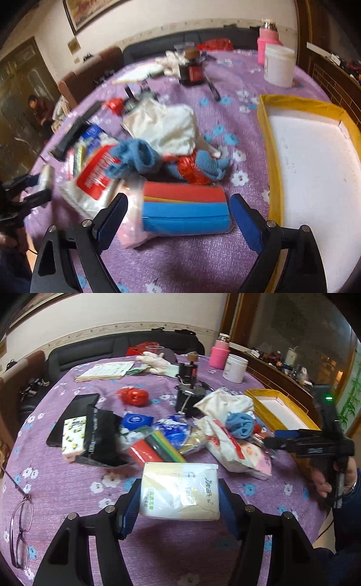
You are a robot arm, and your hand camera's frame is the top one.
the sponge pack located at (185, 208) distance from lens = 0.116 m.
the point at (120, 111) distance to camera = 0.291 m.
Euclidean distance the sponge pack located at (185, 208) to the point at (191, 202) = 0.009 m.
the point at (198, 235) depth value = 0.123 m.
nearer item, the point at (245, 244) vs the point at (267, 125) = The point at (245, 244).
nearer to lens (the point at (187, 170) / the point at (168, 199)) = The point at (168, 199).
